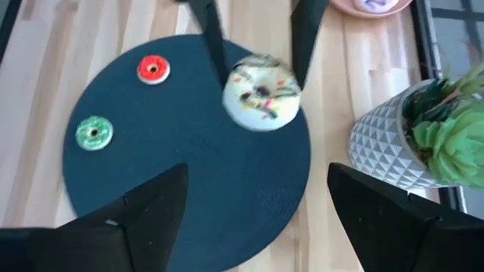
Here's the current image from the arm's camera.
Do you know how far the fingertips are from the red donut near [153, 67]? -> 0.353 metres from the fingertips.
